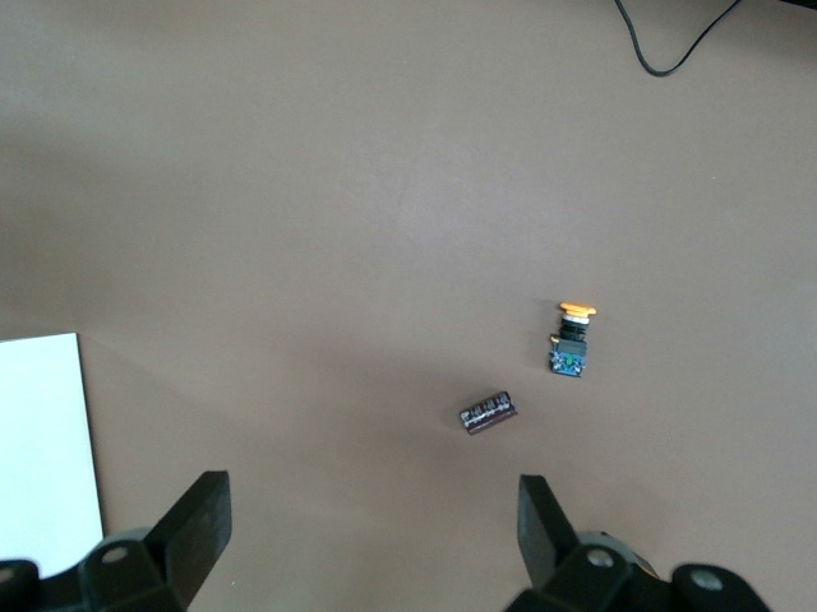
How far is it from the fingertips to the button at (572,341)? 43.0 centimeters.
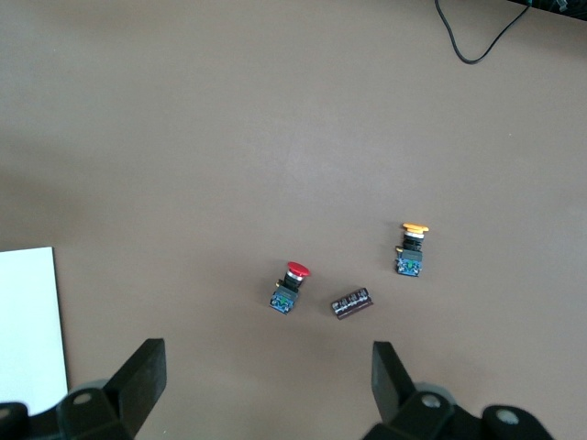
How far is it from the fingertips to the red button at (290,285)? 40.8 centimeters.
